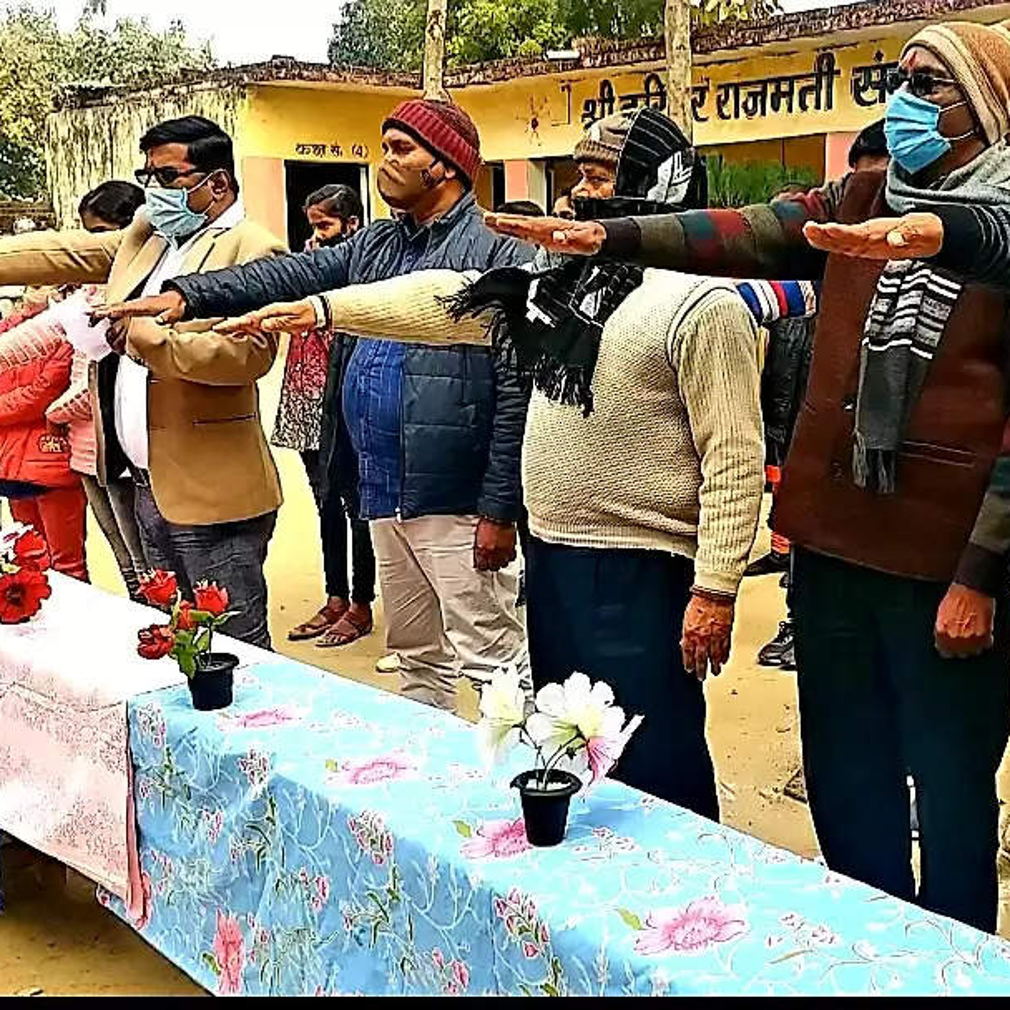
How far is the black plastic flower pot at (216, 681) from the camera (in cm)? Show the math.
Opposite edges: (213, 652), (213, 711)
Real size ~ 9.9 cm
Apparent size = 711 - 652 = 59 px
Focal length ~ 1420 px
Depth = focal length * real size / apparent size = 1420 * 9.9 / 59 = 238.3 cm
